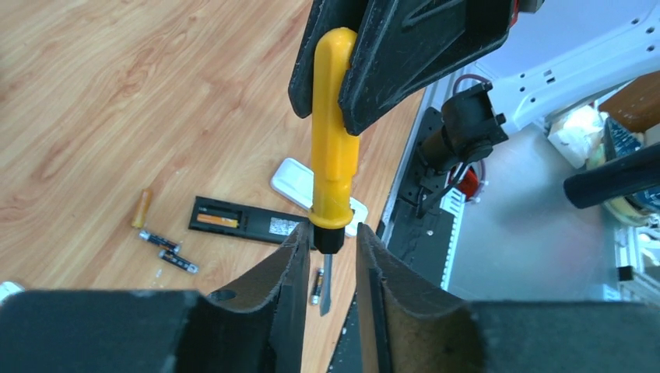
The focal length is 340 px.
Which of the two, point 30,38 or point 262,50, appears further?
point 262,50

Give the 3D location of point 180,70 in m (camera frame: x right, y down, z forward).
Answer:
(-0.204, -0.157, 0.438)

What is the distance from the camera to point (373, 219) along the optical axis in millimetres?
477

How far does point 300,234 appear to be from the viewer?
128 millimetres

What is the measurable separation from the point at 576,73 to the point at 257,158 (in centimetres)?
38.7

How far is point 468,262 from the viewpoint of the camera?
0.511 m

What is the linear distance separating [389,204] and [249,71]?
11.00 inches

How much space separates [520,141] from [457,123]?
321 millimetres

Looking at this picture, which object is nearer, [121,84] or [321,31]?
[321,31]

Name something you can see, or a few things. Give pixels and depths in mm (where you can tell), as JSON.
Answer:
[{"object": "lone battery", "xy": [317, 286]}, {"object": "batteries", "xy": [178, 263], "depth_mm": 349}, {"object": "yellow screwdriver", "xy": [333, 155], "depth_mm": 117}, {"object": "orange battery", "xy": [140, 209], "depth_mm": 353}, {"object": "black remote", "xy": [258, 224], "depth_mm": 391}]

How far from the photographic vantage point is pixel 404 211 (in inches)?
19.65

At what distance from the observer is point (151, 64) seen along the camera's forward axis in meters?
0.424

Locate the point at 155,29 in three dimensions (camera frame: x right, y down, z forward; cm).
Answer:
(-24.1, -21.5, 44.5)

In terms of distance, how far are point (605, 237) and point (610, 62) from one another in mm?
481

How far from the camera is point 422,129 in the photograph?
0.572 metres

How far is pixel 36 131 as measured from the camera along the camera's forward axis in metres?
0.347

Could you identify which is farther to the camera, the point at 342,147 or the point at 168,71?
the point at 168,71

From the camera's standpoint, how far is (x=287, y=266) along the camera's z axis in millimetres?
95
